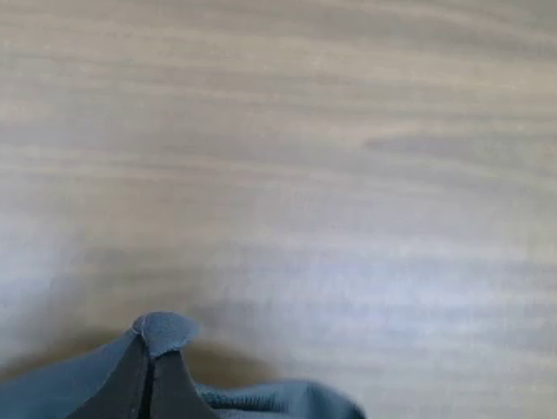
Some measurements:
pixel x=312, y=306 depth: 0.25 metres.
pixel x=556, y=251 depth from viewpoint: 0.28 metres.
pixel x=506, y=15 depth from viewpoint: 0.28 metres.
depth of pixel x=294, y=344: 0.25 metres.
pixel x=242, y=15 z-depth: 0.25 metres.
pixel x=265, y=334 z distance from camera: 0.24 metres.
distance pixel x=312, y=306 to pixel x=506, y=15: 0.14 metres.
